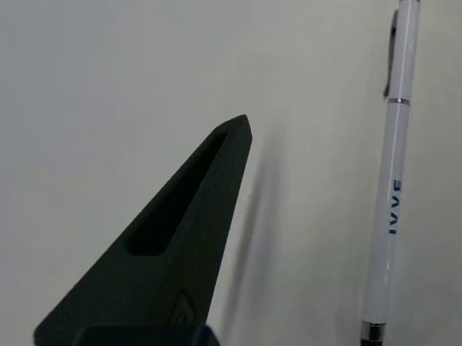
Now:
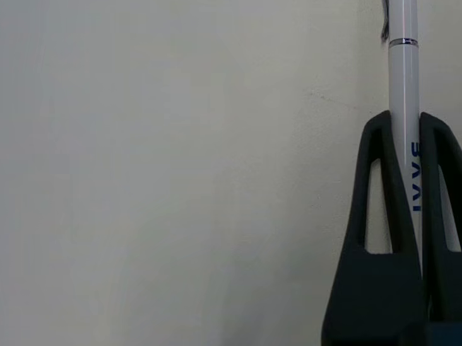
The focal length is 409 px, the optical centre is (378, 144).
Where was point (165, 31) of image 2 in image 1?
out of view
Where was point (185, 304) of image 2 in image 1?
out of view
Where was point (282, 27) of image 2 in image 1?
out of view
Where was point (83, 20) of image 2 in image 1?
out of view
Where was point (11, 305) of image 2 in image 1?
out of view
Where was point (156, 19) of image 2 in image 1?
out of view
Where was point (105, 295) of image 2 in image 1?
out of view
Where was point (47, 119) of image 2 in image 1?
out of view
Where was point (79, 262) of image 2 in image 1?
out of view
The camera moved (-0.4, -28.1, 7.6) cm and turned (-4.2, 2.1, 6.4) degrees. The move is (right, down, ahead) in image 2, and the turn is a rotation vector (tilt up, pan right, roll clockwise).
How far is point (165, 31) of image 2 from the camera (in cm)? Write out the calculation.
Same point in image 1: out of view, so can't triangulate
Depth by eye ~ 13.0 cm
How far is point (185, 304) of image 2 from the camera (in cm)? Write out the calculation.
Same point in image 1: out of view, so can't triangulate
Depth by eye ~ 11.9 cm
